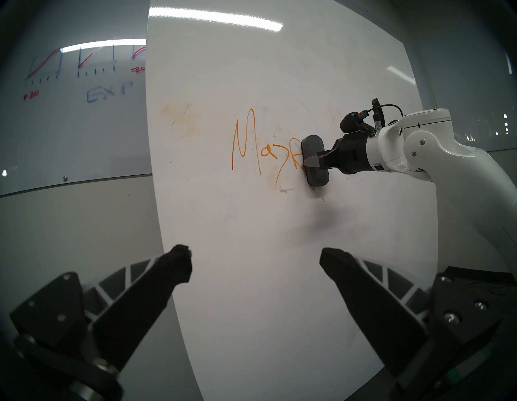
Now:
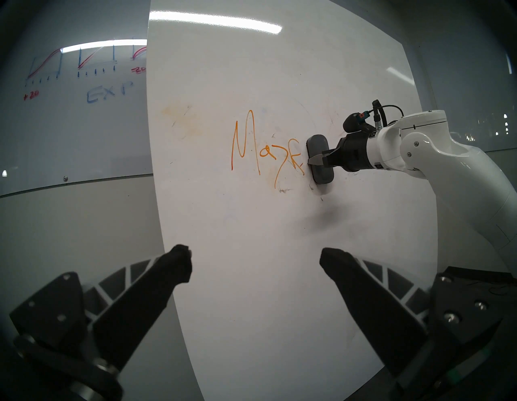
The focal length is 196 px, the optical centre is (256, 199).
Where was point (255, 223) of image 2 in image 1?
[255, 223]
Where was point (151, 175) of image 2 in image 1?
[150, 174]
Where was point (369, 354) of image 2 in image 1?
[369, 354]
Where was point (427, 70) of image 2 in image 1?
[428, 70]
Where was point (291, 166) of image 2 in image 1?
[292, 165]
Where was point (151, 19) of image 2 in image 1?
[151, 15]
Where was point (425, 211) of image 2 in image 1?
[425, 212]
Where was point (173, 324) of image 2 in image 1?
[172, 324]
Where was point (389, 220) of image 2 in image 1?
[389, 220]
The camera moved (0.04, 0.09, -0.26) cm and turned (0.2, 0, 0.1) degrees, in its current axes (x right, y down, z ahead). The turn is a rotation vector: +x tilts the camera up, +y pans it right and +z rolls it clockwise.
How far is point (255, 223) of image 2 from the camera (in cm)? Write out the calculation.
In image 1: (255, 223)
Lens distortion: small
Corrected for the turn = (255, 223) rotated by (-0.2, 0, -0.1) degrees = (255, 224)
Shift in y = 224 − 223 = 1 px, too small to triangulate
Depth by eye ≈ 42.4 cm
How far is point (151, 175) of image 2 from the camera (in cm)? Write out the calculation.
In image 1: (150, 174)
Lens distortion: small
Corrected for the turn = (150, 174) rotated by (-0.2, 0, -0.1) degrees = (150, 175)
Shift in x = 150 − 151 = -1 px, too small to triangulate
Depth by eye ≈ 58.7 cm
